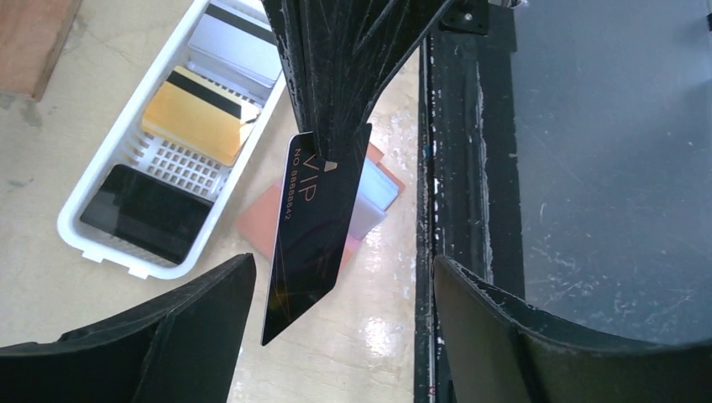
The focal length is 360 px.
Lateral offset direction of the white tray @ x=134, y=149 relative to the TCP: left or right?
left
How far apart sideways are the gripper tips and the credit card @ x=320, y=185, and in what direction, in m? Positive means right.
-0.006
how far forward along the gripper's pointing direction is the white tray @ x=134, y=149 relative to the finger tips
Measure in m.
0.175
